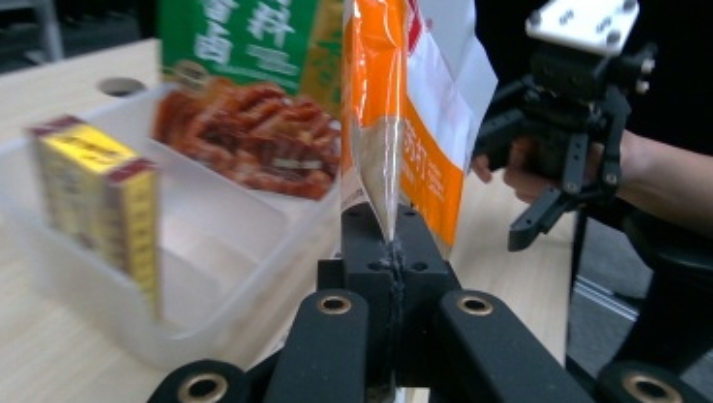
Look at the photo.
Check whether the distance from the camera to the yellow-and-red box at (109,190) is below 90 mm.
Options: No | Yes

No

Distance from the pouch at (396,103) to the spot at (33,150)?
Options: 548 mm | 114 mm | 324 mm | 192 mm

192 mm

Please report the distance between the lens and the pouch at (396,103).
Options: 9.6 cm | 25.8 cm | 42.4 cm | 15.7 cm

9.6 cm

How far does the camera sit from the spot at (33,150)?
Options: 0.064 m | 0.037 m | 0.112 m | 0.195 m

0.195 m

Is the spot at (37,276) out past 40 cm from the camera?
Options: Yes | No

No

